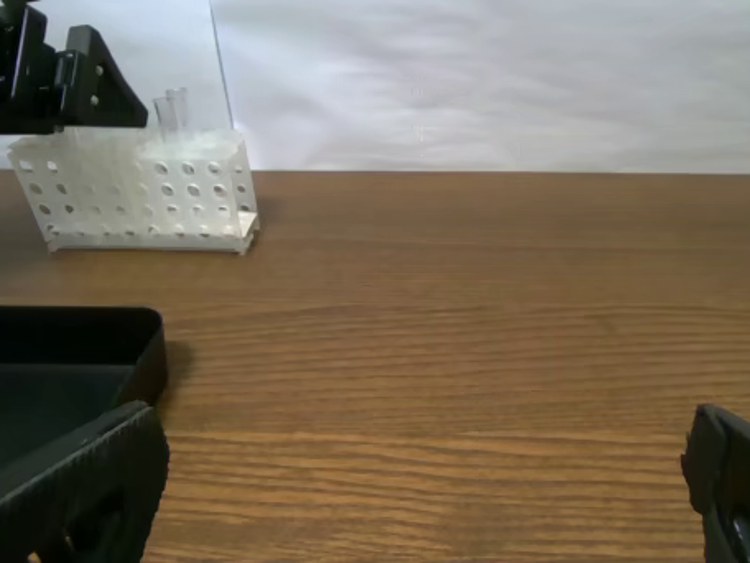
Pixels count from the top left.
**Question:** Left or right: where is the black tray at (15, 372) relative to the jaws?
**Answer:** left

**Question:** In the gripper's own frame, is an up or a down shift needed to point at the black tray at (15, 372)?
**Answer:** down

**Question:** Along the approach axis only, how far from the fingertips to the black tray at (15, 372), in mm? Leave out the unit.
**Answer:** 194

